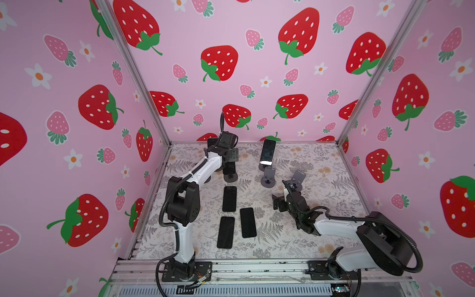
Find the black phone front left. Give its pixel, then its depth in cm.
(230, 194), 98.2 cm
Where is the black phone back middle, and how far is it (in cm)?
(212, 141), 100.6 cm
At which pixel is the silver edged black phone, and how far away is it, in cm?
(248, 229), 87.5 cm
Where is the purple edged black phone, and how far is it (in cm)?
(226, 231), 86.3 cm
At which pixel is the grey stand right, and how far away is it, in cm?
(299, 176), 95.1 cm
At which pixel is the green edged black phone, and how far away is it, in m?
(267, 156), 1.037 m
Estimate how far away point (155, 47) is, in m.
0.818
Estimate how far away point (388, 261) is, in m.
0.433
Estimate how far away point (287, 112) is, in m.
1.105
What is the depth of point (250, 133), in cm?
119.6
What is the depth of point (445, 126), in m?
0.605
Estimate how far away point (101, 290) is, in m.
0.704
